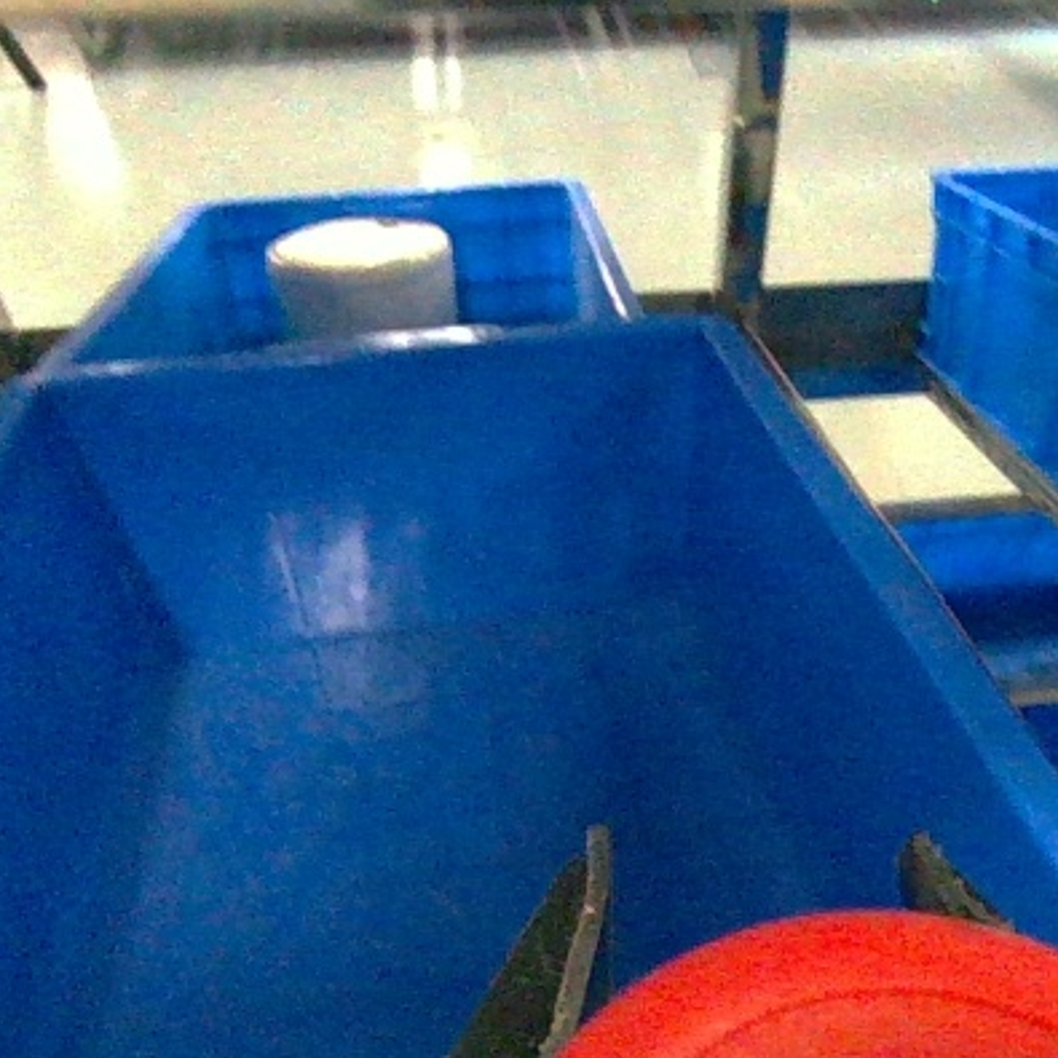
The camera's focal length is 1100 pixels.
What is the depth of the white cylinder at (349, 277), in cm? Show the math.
Actual size ≈ 13.7 cm
Edge pixels: (273, 285), (455, 267)
Apparent size = √((455 − 273)² + (285 − 267)²) = 183 px
Depth = focal length × actual size / apparent size = 1100 × 13.7 / 183 = 82.3 cm
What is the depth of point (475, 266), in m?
0.927
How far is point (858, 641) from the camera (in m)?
0.379
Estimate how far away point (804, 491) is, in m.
0.420
